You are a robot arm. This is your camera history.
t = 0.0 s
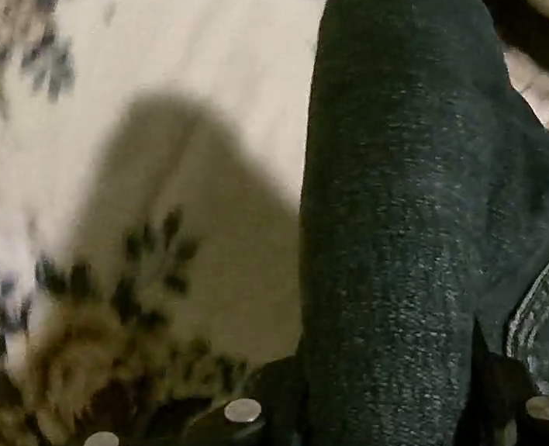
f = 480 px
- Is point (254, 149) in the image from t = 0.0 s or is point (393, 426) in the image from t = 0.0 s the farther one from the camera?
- point (254, 149) in the image from t = 0.0 s
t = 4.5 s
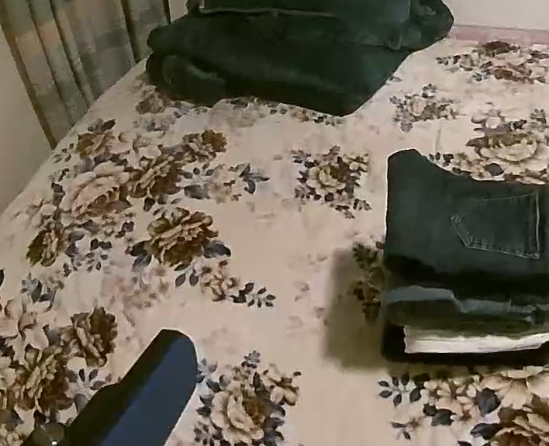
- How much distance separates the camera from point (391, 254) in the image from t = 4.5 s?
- approximately 57.8 cm
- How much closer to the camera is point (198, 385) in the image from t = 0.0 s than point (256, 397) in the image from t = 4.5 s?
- 48.5 cm
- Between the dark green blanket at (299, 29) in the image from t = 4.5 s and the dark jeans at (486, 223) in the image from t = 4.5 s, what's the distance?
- approximately 92.8 cm
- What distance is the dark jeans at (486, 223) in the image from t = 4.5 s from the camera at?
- approximately 60.3 cm
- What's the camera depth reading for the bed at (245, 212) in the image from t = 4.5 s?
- approximately 104.7 cm
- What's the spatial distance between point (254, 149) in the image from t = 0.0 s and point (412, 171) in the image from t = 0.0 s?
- approximately 20.1 cm
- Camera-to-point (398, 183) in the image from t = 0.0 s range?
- approximately 9.3 cm
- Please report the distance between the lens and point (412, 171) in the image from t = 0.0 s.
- approximately 9.4 cm
